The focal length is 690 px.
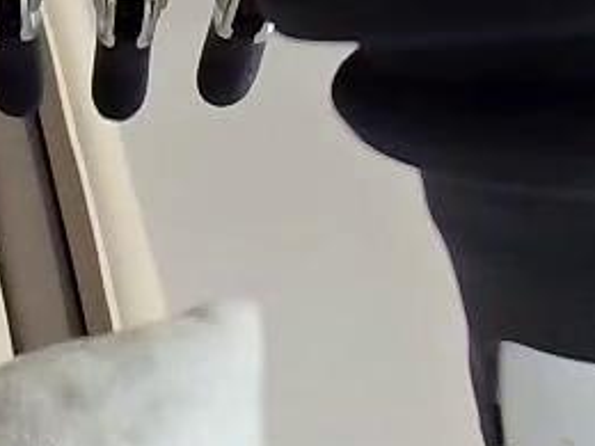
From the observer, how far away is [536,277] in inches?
2.63

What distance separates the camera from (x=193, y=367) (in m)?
0.139

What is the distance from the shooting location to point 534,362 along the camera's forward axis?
7.2cm

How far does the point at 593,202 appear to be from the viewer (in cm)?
6.1

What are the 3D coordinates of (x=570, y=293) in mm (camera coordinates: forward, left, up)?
(66, -23, -6)

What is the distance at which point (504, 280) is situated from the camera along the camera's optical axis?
0.069m

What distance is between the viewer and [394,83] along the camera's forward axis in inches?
2.63

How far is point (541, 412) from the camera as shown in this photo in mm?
75

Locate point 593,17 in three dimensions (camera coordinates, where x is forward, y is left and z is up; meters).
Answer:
(0.056, -0.021, 0.015)

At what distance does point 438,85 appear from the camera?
6.4cm

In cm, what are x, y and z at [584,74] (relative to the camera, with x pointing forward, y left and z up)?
(5.9, -2.2, 1.2)

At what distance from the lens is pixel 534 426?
0.252 feet
